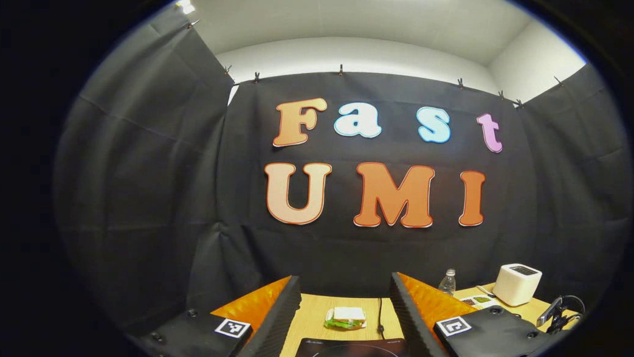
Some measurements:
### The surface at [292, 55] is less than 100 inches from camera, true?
yes

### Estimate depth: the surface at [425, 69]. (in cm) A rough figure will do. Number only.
104

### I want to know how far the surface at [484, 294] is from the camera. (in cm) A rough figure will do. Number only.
47

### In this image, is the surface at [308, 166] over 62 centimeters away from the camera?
yes

